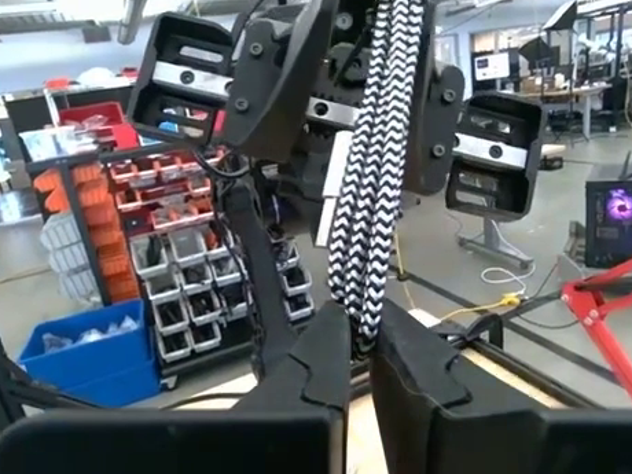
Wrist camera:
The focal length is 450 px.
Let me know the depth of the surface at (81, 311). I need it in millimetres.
Looks like 2685 mm.
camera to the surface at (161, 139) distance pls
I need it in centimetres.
20.1 cm or so.
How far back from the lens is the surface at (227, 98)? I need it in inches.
Close to 7.9 in.
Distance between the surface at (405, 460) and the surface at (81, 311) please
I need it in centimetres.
Straight line: 301.9 cm.
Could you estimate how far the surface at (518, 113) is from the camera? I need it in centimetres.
Roughly 21.1 cm.
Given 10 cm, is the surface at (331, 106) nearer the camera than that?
No.
